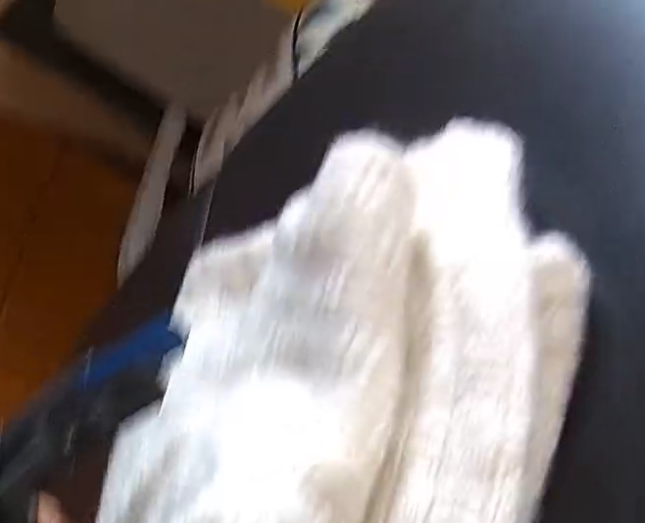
- Please tell me whether the spot at (x=614, y=208) or the spot at (x=257, y=27) is farther from the camera.
= spot at (x=257, y=27)
- Give me the depth of the spot at (x=119, y=37). Answer in inches. Leave out the unit.
= 46.9
- farther from camera: the spot at (x=141, y=314) or the spot at (x=185, y=66)?
= spot at (x=185, y=66)
- Estimate the camera's range to the spot at (x=27, y=219). Answer in inches. Leave out the unit.
= 57.4
- From this vantage point, how far off is the spot at (x=8, y=119), in inches? Leave out the unit.
= 61.4
